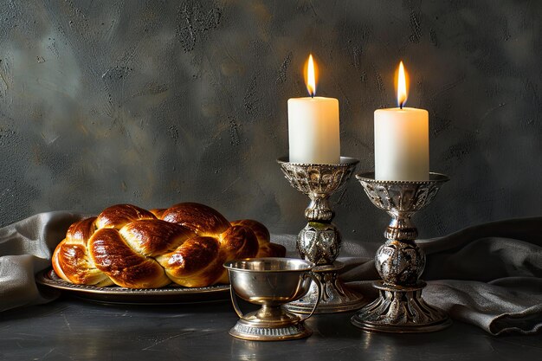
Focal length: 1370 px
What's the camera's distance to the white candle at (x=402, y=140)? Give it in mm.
1583 millimetres
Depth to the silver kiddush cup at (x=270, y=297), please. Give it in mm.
1587 millimetres
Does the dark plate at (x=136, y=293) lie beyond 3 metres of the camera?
Nope
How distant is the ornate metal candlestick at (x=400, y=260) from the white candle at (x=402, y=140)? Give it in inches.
5.7 inches
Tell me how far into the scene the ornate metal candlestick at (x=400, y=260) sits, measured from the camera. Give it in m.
1.618 metres
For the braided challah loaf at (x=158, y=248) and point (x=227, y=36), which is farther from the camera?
Point (x=227, y=36)
